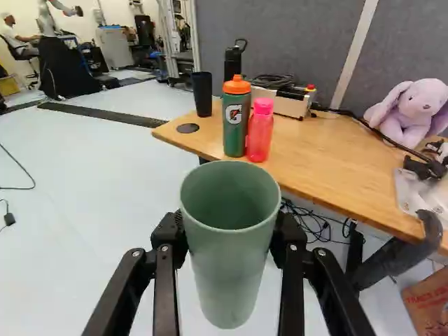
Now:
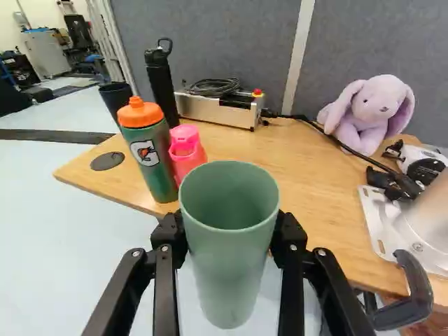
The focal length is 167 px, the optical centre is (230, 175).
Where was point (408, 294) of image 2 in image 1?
[423, 236]
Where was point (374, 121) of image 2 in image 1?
[417, 118]
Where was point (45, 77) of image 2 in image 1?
[112, 68]
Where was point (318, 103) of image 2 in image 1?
[366, 103]
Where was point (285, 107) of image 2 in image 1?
[334, 103]
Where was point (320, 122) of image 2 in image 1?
[366, 119]
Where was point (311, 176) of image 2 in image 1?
[352, 157]
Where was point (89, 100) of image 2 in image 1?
[149, 91]
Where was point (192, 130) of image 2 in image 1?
[270, 100]
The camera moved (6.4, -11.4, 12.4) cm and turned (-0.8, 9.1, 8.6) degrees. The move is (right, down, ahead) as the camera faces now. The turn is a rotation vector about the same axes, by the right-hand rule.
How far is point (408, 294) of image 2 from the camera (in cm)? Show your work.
In image 1: (423, 236)
Lens distortion: too large to triangulate
Depth: about 23.2 cm
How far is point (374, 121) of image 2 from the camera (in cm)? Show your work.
In image 1: (417, 118)
Lens distortion: too large to triangulate
Depth: about 44.4 cm
